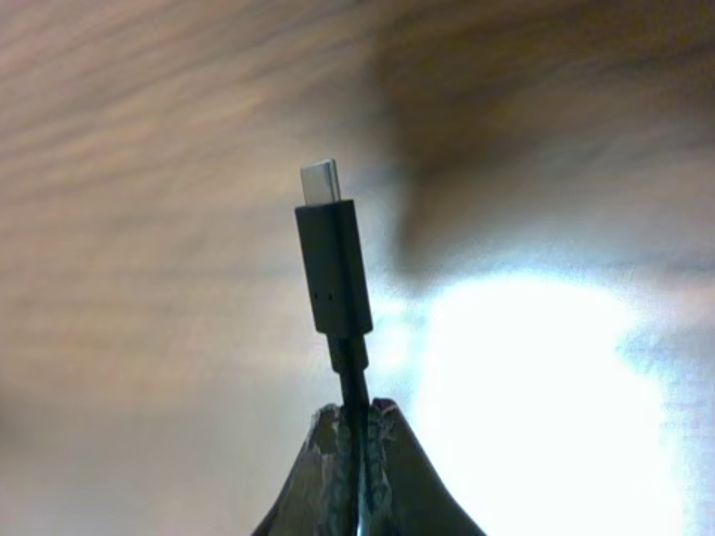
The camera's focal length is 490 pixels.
Of the spot at (x=76, y=425) and the connector at (x=335, y=268), the camera is closer to the connector at (x=335, y=268).
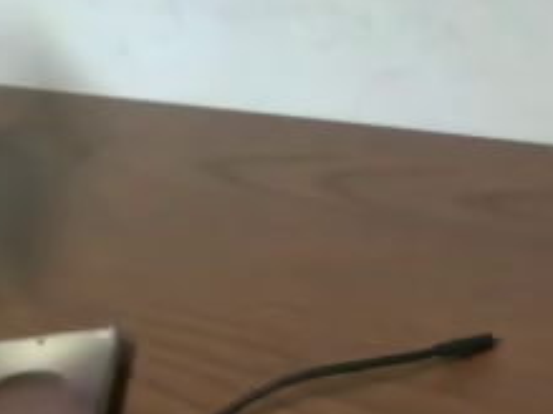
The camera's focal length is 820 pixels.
Of the spot at (x=430, y=218) and the spot at (x=440, y=344), the camera is closer to the spot at (x=440, y=344).
